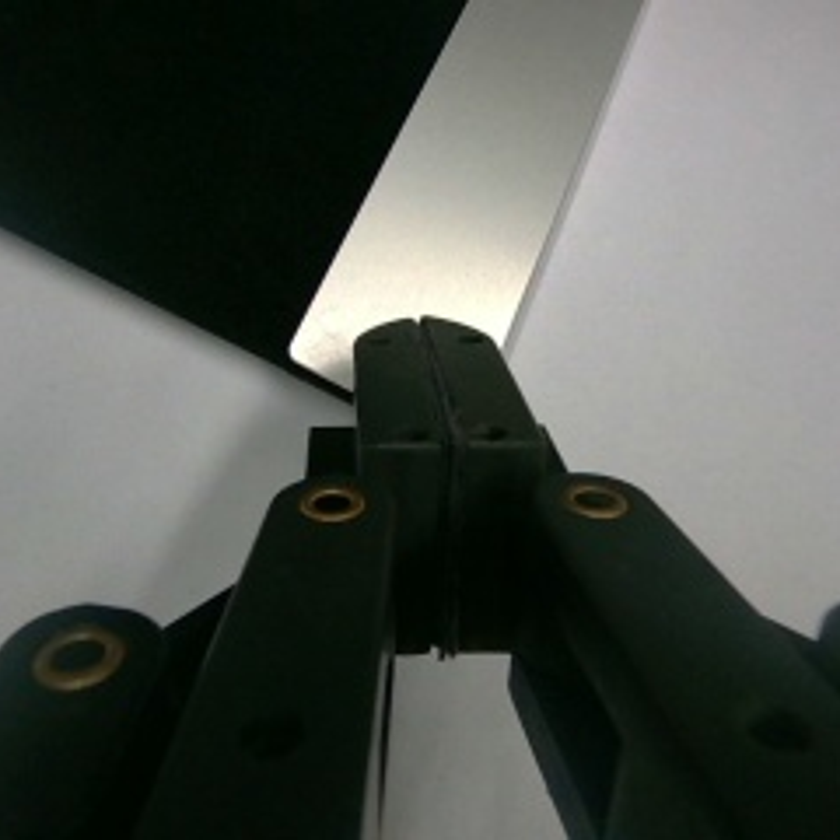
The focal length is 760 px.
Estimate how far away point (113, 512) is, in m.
0.100
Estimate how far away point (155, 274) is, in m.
0.107
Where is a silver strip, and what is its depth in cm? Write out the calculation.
Position in the image: (467, 194)
Edges: (392, 143), (552, 223)
Apparent span = √((552 − 392)² + (223 − 143)²) = 179 px
Physical span ≈ 3.0 cm
Depth = focal length × physical span ÷ apparent span = 760 × 3.0 ÷ 179 = 12.7 cm
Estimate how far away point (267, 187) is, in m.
0.113
